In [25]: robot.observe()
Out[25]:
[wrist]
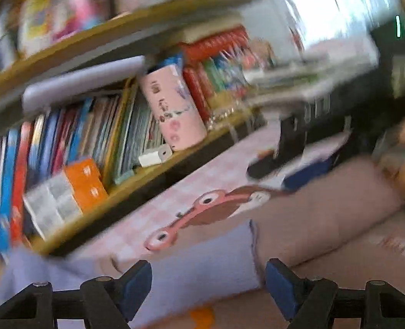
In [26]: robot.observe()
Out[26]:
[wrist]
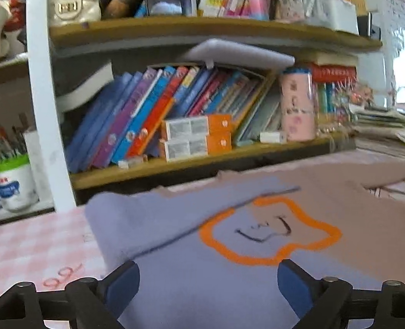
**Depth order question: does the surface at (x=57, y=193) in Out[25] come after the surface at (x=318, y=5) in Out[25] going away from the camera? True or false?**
False.

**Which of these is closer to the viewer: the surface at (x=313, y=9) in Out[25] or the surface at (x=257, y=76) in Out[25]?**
The surface at (x=257, y=76) in Out[25].

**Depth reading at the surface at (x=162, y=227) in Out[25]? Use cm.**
39.5 cm.

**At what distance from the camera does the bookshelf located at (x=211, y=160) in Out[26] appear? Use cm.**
58.5 cm.

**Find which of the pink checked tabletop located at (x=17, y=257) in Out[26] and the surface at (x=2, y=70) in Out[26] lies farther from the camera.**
The surface at (x=2, y=70) in Out[26].

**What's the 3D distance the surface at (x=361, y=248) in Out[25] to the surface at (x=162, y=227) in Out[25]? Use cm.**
26.7 cm.

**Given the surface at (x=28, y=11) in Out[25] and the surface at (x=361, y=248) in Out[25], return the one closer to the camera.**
The surface at (x=361, y=248) in Out[25].

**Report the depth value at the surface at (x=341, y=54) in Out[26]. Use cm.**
76.9 cm.

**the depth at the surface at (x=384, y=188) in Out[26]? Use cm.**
41.9 cm.

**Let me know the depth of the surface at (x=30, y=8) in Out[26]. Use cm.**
38.0 cm.

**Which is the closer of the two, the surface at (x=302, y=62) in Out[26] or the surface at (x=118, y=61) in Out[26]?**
The surface at (x=118, y=61) in Out[26].

